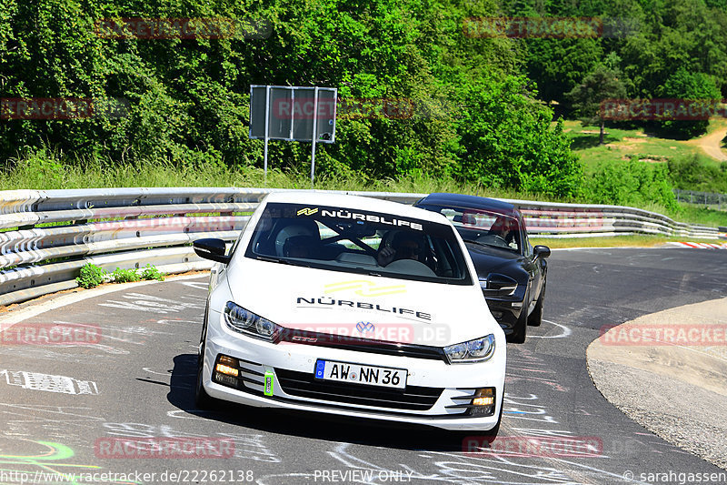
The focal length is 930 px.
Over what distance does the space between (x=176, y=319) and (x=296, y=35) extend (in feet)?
84.4

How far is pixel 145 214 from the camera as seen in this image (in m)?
12.1

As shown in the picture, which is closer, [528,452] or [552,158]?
[528,452]

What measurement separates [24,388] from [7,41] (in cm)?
1970

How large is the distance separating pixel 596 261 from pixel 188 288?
14022 millimetres

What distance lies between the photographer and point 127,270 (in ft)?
38.4

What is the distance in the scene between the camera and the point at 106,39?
26375 millimetres

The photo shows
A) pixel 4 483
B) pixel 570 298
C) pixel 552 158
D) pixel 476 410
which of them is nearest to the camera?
pixel 4 483

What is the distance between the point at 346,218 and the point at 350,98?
2930cm

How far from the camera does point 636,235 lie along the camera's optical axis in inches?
1480

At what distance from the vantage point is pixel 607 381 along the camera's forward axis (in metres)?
8.47

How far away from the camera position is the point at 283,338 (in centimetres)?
522

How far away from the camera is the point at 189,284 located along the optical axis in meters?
12.1

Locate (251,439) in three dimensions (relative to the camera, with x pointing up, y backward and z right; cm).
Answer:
(-110, -520, -63)

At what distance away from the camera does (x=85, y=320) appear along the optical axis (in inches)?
336

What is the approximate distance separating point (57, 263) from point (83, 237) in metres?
0.63

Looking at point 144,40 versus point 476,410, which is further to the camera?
point 144,40

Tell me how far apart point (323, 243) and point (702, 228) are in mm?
51632

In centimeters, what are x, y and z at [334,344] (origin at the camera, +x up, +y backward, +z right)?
(-57, -521, -16)

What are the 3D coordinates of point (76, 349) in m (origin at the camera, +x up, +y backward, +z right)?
(-0.84, -7.28, -2.24)

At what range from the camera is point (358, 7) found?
1496 inches

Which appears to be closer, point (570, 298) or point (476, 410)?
point (476, 410)

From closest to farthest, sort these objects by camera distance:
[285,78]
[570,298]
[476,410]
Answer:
[476,410]
[570,298]
[285,78]
